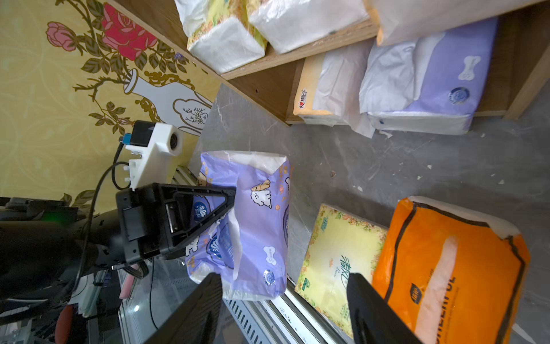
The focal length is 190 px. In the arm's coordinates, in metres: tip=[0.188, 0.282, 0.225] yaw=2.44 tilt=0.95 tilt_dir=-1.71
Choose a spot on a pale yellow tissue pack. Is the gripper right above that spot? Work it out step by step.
Pale yellow tissue pack: pixel (346, 242)
Where the gripper would land: (368, 257)
Gap right in the image ≈ -0.024 m
Gap up in the image ≈ 0.014 m
Image right, in the arm's axes = (cos(yaw), sin(yaw)) = (cos(2.44), sin(2.44)) = (-0.764, 0.645)
Image up, in the arm's axes = (-sin(yaw), cos(yaw)) = (-0.645, -0.764)
Move = gap right × image right + gap up × image up = -0.024 × (-0.764, 0.645) + 0.014 × (-0.645, -0.764) = (0.009, -0.026) m
Target = tip + move = (0.188, 0.282) + (0.009, -0.026) = (0.197, 0.256) m
Length of the move = √(0.009² + (-0.026)²) = 0.028 m
Lined up (within 0.02 m)? 0.028 ≥ 0.02, so no
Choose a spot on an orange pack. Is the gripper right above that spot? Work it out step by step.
Orange pack: pixel (451, 270)
Where the gripper would land: (368, 257)
Gap right in the image ≈ 0.071 m
Gap up in the image ≈ -0.004 m
Image right, in the arm's axes = (cos(yaw), sin(yaw)) = (cos(2.44), sin(2.44)) = (-0.764, 0.645)
Image up, in the arm's axes = (-sin(yaw), cos(yaw)) = (-0.645, -0.764)
Move = gap right × image right + gap up × image up = 0.071 × (-0.764, 0.645) + (-0.004) × (-0.645, -0.764) = (-0.052, 0.049) m
Target = tip + move = (0.188, 0.282) + (-0.052, 0.049) = (0.136, 0.331) m
Length of the move = √((-0.052)² + 0.049²) = 0.071 m
Lined up (within 0.02 m)? 0.071 ≥ 0.02, so no
